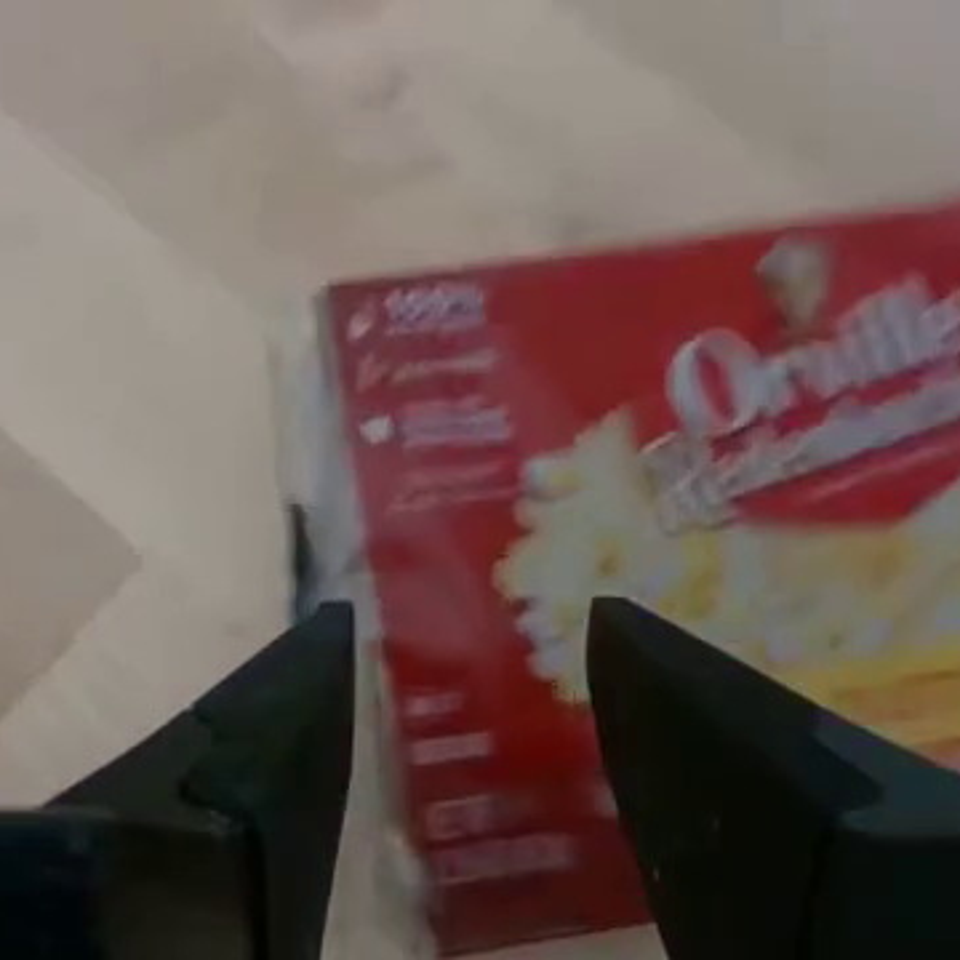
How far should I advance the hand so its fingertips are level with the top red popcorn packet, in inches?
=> approximately 1.4in
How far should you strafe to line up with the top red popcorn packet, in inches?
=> right: 2.5in
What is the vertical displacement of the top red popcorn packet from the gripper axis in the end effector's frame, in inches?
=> up: 0.6in
